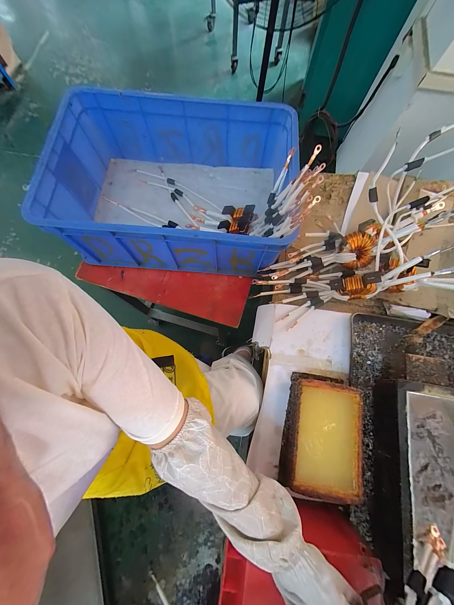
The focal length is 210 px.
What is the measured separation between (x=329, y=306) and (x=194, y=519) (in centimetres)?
126.2

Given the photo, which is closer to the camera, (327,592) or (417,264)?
(327,592)

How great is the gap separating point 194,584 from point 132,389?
1443 mm

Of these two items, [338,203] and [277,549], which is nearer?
[277,549]

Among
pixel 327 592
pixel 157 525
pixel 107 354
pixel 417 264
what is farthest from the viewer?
pixel 157 525

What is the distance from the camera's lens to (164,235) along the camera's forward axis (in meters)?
0.458

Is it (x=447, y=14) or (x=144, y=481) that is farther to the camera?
(x=447, y=14)

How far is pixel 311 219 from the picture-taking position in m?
0.641

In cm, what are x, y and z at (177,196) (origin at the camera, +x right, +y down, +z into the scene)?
(-16.5, -35.3, 71.0)

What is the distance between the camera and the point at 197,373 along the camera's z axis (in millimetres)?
459

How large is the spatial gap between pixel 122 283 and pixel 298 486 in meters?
0.647

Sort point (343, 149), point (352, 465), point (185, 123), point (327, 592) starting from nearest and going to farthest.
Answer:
point (327, 592) < point (352, 465) < point (185, 123) < point (343, 149)

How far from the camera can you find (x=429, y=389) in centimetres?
39.6

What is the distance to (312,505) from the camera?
39.8 centimetres

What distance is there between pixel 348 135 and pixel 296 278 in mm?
1424

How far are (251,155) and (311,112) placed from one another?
4.852ft

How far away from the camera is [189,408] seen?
277 mm

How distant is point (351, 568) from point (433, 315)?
21.20 inches

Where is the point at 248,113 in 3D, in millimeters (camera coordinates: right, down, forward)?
(59, -506, 581)

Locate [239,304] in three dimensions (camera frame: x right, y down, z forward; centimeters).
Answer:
(3.7, 0.7, 60.0)

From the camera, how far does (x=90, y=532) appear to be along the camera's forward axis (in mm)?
977

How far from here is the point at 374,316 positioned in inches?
20.49

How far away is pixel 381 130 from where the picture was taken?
118.8 cm
